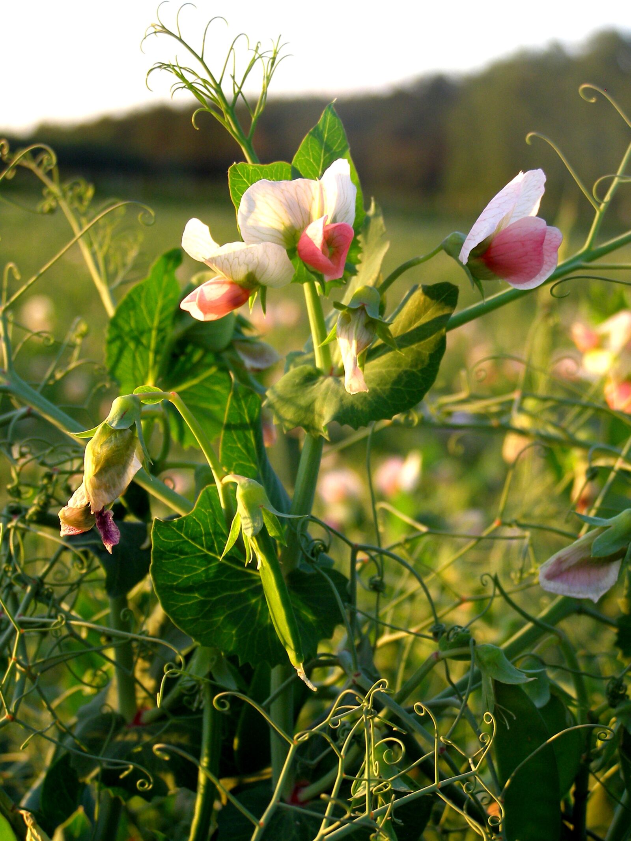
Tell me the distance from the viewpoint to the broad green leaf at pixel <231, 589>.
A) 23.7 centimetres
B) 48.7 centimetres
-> A)
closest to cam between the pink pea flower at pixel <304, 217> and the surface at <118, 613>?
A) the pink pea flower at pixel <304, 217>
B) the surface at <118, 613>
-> A)
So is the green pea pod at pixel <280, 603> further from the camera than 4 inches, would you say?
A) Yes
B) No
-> A)
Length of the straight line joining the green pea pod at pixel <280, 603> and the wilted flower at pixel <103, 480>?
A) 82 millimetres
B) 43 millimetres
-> B)
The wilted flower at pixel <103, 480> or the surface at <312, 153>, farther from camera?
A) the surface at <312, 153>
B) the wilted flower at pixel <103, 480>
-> A)
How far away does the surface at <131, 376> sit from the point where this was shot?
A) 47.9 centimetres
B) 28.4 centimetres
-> B)
